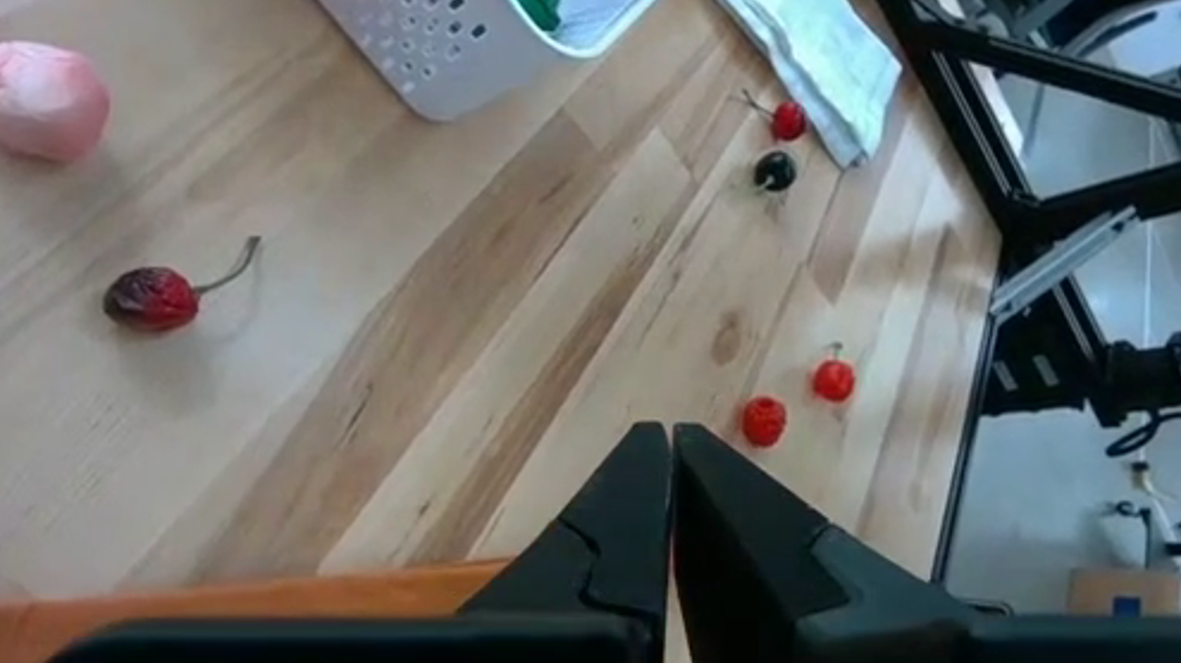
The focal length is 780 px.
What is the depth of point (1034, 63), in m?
0.638
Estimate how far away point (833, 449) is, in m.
0.471
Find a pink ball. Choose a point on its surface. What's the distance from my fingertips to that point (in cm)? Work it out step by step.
Where the fingertips would meet: pixel (682, 464), depth ≈ 11.0 cm
Pink ball: pixel (29, 84), depth ≈ 19.5 cm
Forward = object depth - fingertip depth = 19.5 - 11.0 = 8.5 cm
Right of the fingertips ≈ -15.8 cm
Down from the fingertips ≈ -8.1 cm
Distance = sqrt(forward^2 + right^2 + down^2) = sqrt(8.5^2 + (-15.8)^2 + (-8.1)^2) = 19.7 cm
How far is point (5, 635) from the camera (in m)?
0.185
